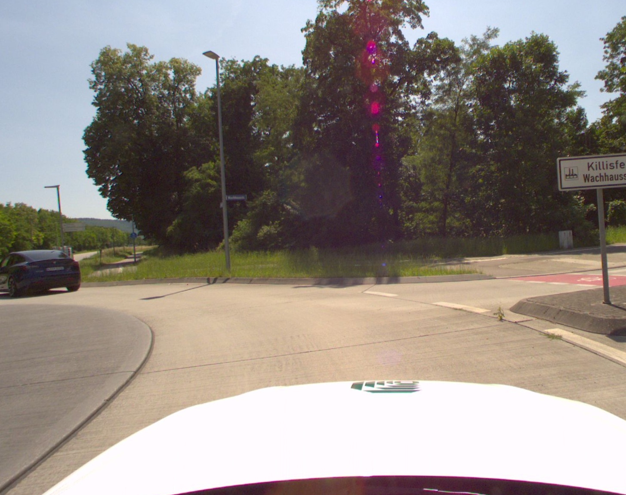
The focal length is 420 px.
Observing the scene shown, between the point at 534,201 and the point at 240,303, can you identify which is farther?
the point at 534,201

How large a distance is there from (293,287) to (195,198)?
30.2m

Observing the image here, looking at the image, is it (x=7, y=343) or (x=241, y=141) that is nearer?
(x=7, y=343)

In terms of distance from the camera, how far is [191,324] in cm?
784

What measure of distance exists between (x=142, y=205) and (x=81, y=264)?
37758mm

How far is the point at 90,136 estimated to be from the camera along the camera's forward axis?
4579 cm

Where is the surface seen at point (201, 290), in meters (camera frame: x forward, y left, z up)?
(13.65, 3.30, -1.27)

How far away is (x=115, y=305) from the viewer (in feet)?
36.6

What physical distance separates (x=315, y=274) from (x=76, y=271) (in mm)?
8619

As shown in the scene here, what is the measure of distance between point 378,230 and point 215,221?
18903 millimetres

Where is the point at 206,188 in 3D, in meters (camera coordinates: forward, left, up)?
(39.16, 9.18, 5.28)

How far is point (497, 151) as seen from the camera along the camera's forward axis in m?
23.4

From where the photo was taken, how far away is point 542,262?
572 inches

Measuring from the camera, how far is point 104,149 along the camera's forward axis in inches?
1656

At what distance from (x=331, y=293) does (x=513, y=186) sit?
17338mm

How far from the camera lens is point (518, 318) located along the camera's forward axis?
19.9 feet

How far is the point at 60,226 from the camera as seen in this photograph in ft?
80.7

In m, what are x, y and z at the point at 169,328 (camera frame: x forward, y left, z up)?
(7.72, 2.36, -1.34)

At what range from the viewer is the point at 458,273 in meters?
12.1

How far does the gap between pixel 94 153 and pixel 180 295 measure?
129 ft

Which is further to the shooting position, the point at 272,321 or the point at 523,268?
the point at 523,268

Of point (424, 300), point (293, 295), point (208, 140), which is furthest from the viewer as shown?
point (208, 140)

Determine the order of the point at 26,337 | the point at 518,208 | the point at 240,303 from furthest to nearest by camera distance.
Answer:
the point at 518,208 > the point at 240,303 > the point at 26,337
